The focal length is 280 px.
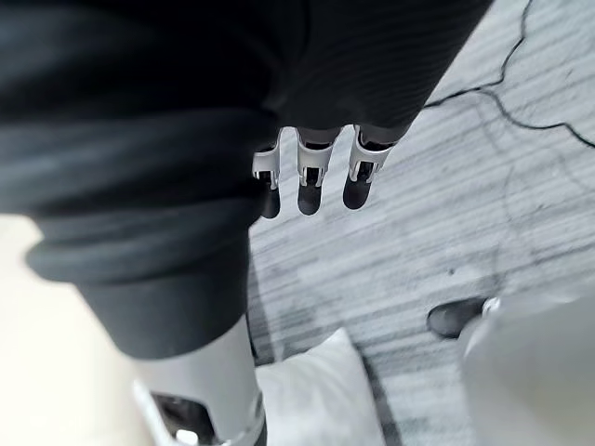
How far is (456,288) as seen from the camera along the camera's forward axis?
20.33 inches

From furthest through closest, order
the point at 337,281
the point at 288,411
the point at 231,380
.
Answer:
1. the point at 337,281
2. the point at 288,411
3. the point at 231,380

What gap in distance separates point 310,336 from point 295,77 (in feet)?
2.003

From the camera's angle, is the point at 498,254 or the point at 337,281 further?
the point at 337,281

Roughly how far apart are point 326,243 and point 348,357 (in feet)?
0.792

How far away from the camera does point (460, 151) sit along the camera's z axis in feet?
1.838

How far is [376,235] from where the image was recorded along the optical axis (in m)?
0.601

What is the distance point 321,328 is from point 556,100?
0.622 metres

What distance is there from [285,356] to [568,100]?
0.737 m

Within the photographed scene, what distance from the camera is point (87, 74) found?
37 mm

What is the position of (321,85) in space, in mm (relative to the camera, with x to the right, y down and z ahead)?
(7, -37, 70)

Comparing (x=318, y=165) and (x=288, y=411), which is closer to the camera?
(x=318, y=165)

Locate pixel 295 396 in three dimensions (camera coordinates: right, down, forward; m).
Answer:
(0.005, 0.231, 0.403)

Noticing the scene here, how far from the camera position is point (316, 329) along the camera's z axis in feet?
2.009

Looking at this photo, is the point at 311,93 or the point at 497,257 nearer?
the point at 311,93

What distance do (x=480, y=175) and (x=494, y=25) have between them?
334mm

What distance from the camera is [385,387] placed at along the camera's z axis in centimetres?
53.0

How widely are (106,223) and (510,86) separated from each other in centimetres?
73.2

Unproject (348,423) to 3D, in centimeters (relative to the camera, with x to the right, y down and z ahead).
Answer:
(8.6, 28.6, 42.8)

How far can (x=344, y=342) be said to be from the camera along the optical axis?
1.850ft

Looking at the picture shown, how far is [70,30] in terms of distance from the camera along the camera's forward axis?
0.034 metres

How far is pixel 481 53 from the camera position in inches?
22.80

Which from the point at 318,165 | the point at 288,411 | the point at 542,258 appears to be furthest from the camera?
the point at 542,258
